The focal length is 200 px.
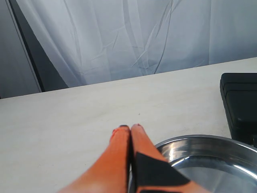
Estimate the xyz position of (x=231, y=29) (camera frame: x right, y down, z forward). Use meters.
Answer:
(0.371, -0.207, 0.712)

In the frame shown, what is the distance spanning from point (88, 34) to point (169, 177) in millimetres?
658

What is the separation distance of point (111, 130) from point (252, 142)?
28.5 cm

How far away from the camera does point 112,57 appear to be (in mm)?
726

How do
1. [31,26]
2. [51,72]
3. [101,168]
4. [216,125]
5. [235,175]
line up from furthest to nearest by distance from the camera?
[51,72]
[31,26]
[216,125]
[235,175]
[101,168]

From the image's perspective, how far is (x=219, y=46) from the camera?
0.745 metres

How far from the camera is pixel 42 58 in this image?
2.485ft

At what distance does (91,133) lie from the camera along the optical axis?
1.537ft

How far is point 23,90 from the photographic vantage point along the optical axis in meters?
0.804

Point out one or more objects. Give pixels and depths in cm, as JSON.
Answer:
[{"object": "dark vertical strip", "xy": [36, 52], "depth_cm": 74.1}, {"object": "case", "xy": [240, 104], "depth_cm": 38.8}]

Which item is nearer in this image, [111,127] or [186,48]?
[111,127]

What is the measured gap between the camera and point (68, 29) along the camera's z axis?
2.154 feet

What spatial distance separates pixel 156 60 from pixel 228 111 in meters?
0.386

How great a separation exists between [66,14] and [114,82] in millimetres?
266

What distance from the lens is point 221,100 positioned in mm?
525

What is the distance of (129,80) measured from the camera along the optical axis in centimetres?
68.5

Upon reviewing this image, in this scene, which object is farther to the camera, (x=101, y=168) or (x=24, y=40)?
(x=24, y=40)

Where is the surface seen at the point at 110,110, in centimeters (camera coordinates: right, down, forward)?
(-4.7, 6.1, 54.2)
